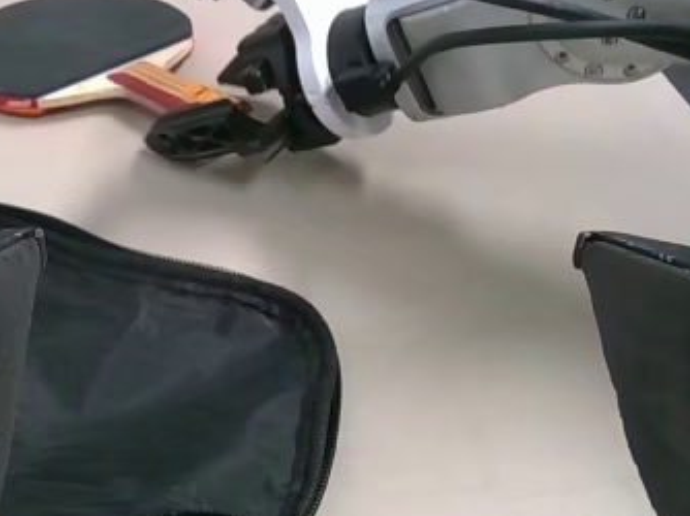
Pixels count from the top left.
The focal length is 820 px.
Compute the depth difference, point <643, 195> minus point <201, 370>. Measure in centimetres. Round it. 8
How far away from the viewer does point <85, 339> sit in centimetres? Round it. 30
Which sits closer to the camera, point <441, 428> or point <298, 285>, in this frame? point <441, 428>
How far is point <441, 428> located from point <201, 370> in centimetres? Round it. 8
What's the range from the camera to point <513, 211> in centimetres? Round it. 36
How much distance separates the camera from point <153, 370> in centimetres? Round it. 29
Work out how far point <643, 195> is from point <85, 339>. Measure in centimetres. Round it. 24
